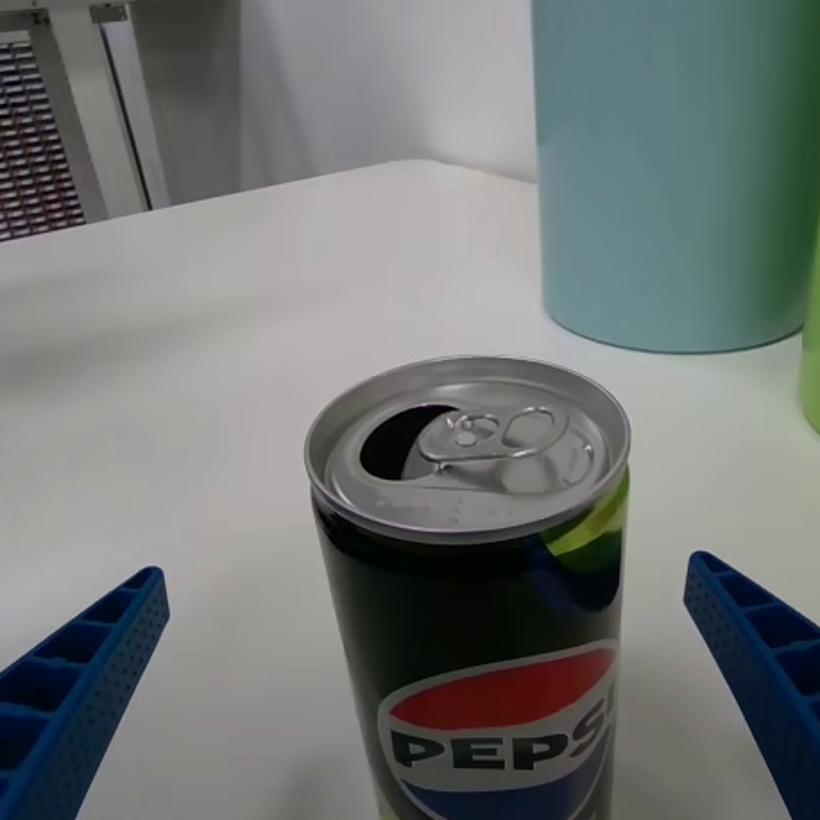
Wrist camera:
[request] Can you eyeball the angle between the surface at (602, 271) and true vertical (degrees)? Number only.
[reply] 2
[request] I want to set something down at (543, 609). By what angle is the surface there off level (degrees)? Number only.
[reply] 89
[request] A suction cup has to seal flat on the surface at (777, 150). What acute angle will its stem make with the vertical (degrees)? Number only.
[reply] 88
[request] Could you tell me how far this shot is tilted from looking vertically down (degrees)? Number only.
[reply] 60
